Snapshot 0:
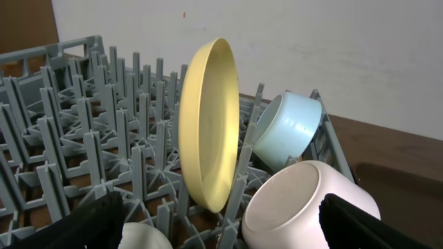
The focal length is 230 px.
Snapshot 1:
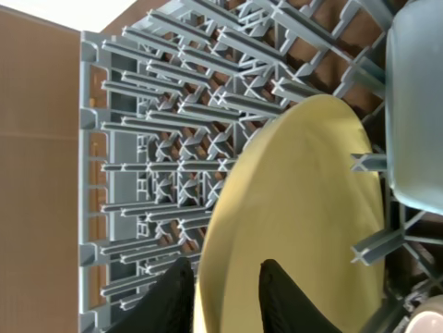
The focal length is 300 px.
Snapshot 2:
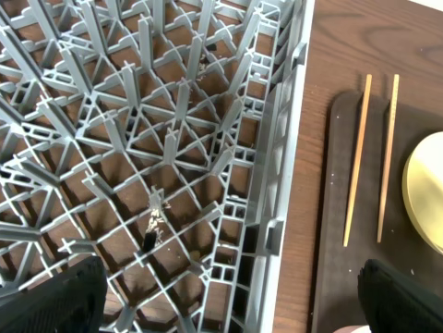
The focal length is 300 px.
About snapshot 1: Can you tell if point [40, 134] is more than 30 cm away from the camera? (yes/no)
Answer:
yes
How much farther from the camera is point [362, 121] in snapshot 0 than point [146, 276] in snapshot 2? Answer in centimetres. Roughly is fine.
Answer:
29 cm
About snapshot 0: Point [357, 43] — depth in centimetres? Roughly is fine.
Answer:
52 cm
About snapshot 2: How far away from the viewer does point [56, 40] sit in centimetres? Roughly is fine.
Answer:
34 cm
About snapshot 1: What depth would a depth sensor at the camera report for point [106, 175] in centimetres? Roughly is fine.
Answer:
44 cm
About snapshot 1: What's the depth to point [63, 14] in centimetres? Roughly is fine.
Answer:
56 cm
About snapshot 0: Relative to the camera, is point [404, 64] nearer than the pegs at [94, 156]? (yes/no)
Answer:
no
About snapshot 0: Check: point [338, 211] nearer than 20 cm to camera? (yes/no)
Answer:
yes
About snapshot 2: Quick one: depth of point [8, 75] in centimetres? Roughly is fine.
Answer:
33 cm
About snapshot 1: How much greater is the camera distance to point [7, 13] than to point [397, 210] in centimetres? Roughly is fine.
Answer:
30 cm
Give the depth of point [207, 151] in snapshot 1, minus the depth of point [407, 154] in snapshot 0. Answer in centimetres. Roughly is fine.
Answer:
-13 cm
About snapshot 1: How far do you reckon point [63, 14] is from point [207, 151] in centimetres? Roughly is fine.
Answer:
43 cm
